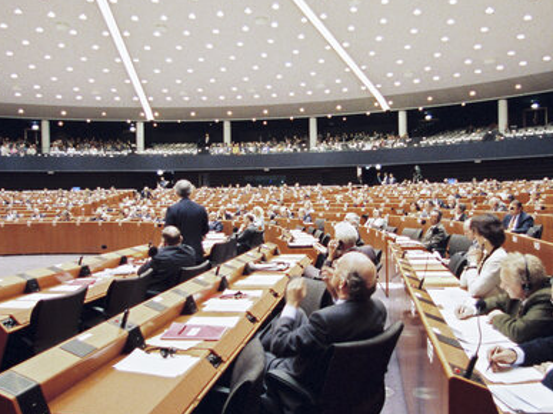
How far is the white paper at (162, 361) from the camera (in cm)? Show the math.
Edge pixels: (114, 366), (200, 359)
True size ≈ 37.7 cm
Size in the image = √((200 - 114)² + (366 - 359)²) = 86 px
Focal length ≈ 460 px
Depth = focal length · true size / size in the image = 460 · 37.7 / 86 = 201.7 cm
